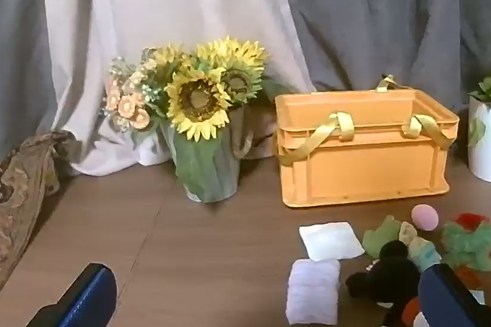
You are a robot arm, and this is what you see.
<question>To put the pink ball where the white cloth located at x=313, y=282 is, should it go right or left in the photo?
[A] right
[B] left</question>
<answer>[B]</answer>
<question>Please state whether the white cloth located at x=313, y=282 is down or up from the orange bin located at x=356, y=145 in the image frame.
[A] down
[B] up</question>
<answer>[A]</answer>
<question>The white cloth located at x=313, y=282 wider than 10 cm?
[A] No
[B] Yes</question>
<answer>[A]</answer>
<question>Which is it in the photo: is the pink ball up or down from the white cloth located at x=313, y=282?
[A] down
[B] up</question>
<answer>[B]</answer>
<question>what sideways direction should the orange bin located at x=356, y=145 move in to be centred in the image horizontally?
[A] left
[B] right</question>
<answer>[A]</answer>
